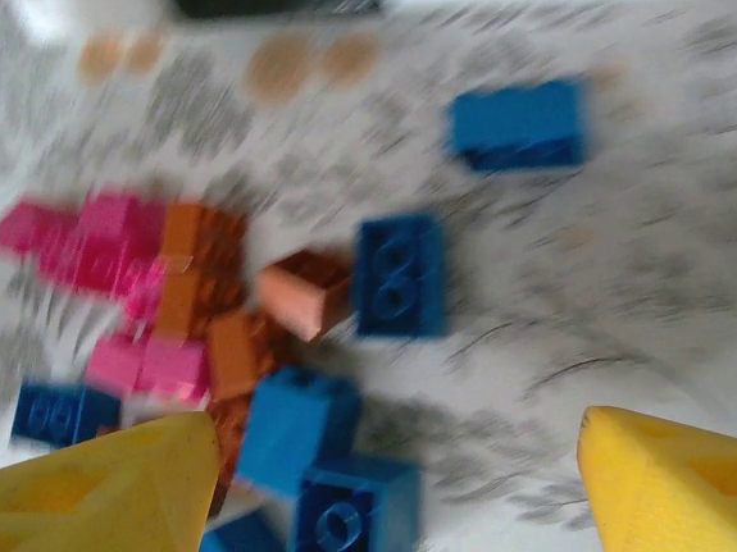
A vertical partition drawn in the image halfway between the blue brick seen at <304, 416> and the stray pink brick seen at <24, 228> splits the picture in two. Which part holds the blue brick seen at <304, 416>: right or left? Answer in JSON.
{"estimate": "right"}
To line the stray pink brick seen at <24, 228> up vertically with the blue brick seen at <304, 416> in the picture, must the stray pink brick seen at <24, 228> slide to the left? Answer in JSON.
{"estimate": "no"}
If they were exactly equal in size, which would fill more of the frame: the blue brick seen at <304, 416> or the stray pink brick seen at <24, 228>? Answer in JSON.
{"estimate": "the blue brick"}
